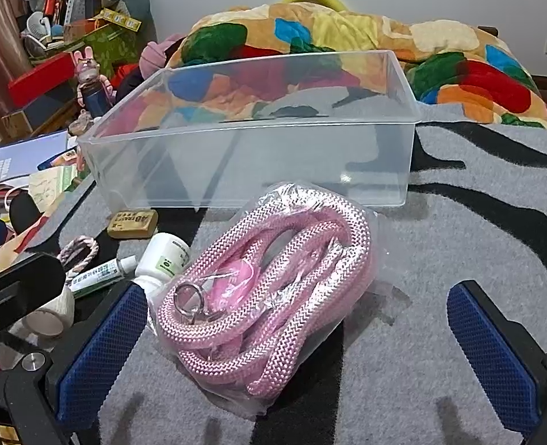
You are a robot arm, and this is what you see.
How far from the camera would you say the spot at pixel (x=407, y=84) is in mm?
I'd say 236 mm.
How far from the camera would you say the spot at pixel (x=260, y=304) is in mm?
I'd say 166 mm.
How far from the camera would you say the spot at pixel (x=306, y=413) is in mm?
I'd say 151 mm.
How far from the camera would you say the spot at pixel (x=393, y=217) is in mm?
I'd say 240 mm.
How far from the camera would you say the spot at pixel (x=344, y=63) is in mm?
I'd say 321 mm.
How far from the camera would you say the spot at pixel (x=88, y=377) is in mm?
I'd say 73 mm.
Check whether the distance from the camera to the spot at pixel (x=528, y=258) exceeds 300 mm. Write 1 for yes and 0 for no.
0
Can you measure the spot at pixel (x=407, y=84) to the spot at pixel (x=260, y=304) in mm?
Straight line: 189 mm.
